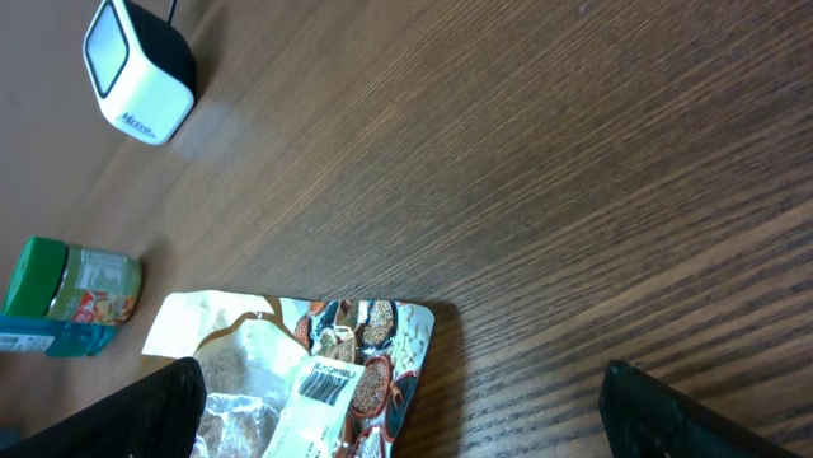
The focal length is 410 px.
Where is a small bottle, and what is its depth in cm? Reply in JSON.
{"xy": [74, 284], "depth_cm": 33.2}
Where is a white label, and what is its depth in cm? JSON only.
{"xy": [32, 342], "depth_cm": 37.1}
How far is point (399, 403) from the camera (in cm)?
13.8
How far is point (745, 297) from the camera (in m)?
0.099
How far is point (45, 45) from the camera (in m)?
0.487
